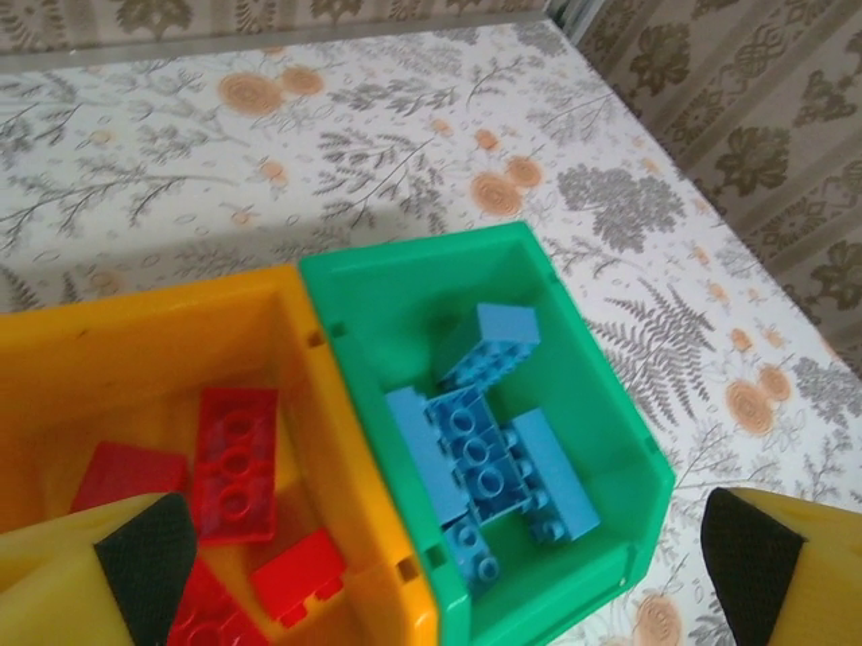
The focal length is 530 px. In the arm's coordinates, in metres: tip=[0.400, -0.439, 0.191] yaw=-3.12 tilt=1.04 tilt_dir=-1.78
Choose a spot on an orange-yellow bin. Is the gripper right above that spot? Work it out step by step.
Orange-yellow bin: pixel (135, 337)
Spot straight below the gripper: (321, 584)
Error right in the picture: about -0.080 m
Error up in the picture: about 0.077 m
Picture right, in the arm's axes = (cos(yaw), sin(yaw)) = (cos(-3.12), sin(-3.12)) = (-1.000, -0.022)
Picture up, in the arm's axes = (-sin(yaw), cos(yaw)) = (0.022, -1.000)
Move = error right * picture right + error up * picture up = -0.080 * (-1.000, -0.022) + 0.077 * (0.022, -1.000) = (0.082, -0.075) m
New position = tip + move = (0.400, -0.439) + (0.082, -0.075) = (0.482, -0.514) m
Length of the move = sqrt(0.082^2 + (-0.075)^2) = 0.111 m
Lined up (within 0.02 m)? 0.111 >= 0.02, so no
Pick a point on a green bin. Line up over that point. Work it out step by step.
Green bin: pixel (593, 390)
Spot straight below the gripper: (321, 584)
Error right in the picture: about 0.111 m
Error up in the picture: about 0.079 m
Picture right, in the arm's axes = (cos(yaw), sin(yaw)) = (cos(-3.12), sin(-3.12)) = (-1.000, -0.022)
Picture up, in the arm's axes = (-sin(yaw), cos(yaw)) = (0.022, -1.000)
Move = error right * picture right + error up * picture up = 0.111 * (-1.000, -0.022) + 0.079 * (0.022, -1.000) = (-0.109, -0.081) m
New position = tip + move = (0.400, -0.439) + (-0.109, -0.081) = (0.291, -0.520) m
Length of the move = sqrt((-0.109)^2 + (-0.081)^2) = 0.136 m
Lined up to begin with (within 0.02 m)? 0.136 >= 0.02, so no
